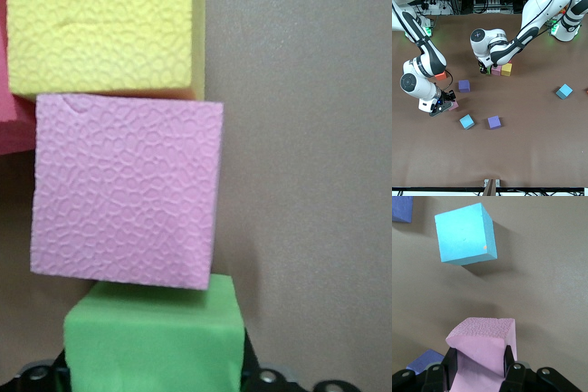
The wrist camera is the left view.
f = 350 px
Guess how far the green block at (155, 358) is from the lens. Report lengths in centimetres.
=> It's 11.4 centimetres away.
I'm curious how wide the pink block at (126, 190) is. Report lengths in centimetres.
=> Around 6.0 centimetres across.
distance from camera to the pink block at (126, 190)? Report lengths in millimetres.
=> 114 millimetres from the camera.
